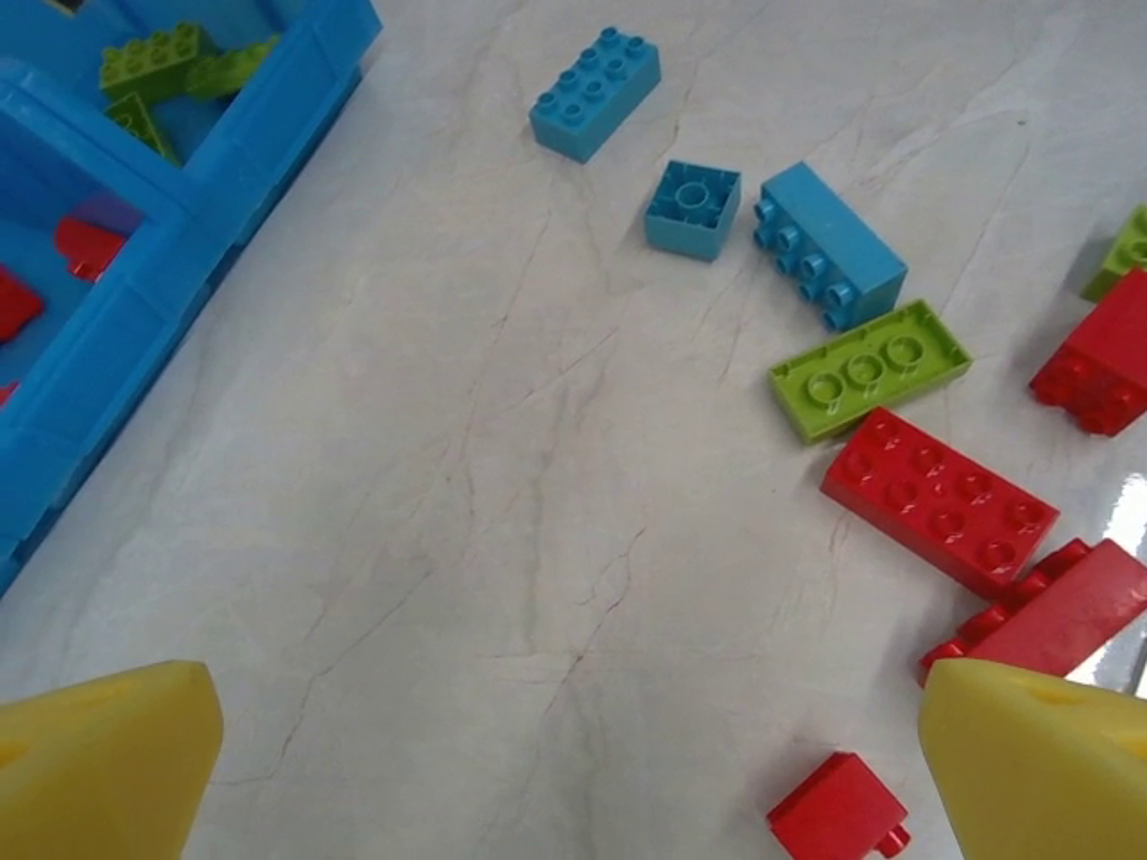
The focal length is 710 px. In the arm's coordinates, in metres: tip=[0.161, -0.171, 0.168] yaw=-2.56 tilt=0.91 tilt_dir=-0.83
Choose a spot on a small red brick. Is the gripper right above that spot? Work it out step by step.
Small red brick: pixel (837, 810)
Going straight down, the gripper lands at: (664, 734)
Offset right in the image ≈ 0.048 m
Offset up in the image ≈ -0.020 m
Image right, in the arm's axes = (cos(yaw), sin(yaw)) = (cos(-2.56), sin(-2.56)) = (-0.836, -0.549)
Image up, in the arm's axes = (-sin(yaw), cos(yaw)) = (0.549, -0.836)
Move = offset right * image right + offset up * image up = 0.048 * (-0.836, -0.549) + (-0.020) * (0.549, -0.836) = (-0.051, -0.010) m
New position = tip + move = (0.161, -0.171) + (-0.051, -0.010) = (0.110, -0.181) m
Distance to move = sqrt((-0.051)^2 + (-0.010)^2) = 0.052 m
Lined up (within 0.02 m)? 0.052 >= 0.02, so no
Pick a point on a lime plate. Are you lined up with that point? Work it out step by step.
Lime plate: pixel (870, 368)
Going straight down, the gripper lands at: (664, 734)
Offset right in the image ≈ 0.085 m
Offset up in the image ≈ 0.124 m
Image right, in the arm's axes = (cos(yaw), sin(yaw)) = (cos(-2.56), sin(-2.56)) = (-0.836, -0.549)
Image up, in the arm's axes = (-sin(yaw), cos(yaw)) = (0.549, -0.836)
Move = offset right * image right + offset up * image up = 0.085 * (-0.836, -0.549) + 0.124 * (0.549, -0.836) = (-0.003, -0.150) m
New position = tip + move = (0.161, -0.171) + (-0.003, -0.150) = (0.158, -0.321) m
Distance to move = sqrt((-0.003)^2 + (-0.150)^2) = 0.150 m
Lined up (within 0.02 m)? 0.150 >= 0.02, so no
